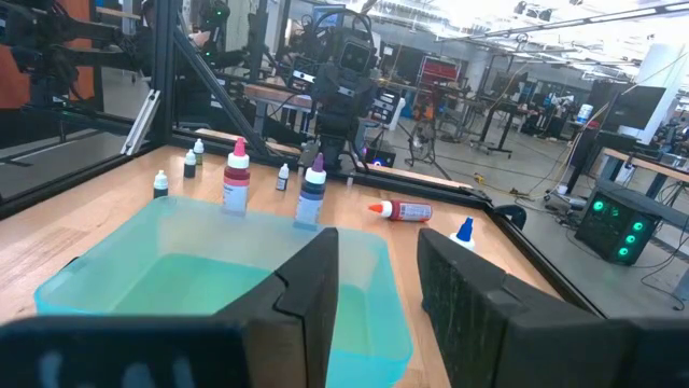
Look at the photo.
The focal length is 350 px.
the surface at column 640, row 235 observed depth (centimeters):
265.9
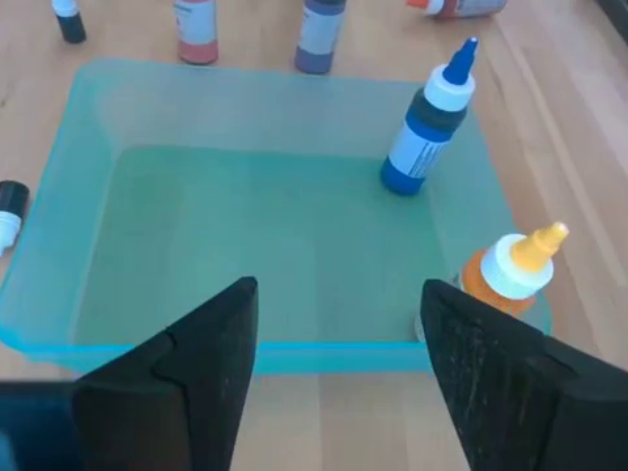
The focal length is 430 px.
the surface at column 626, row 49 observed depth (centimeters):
50.4
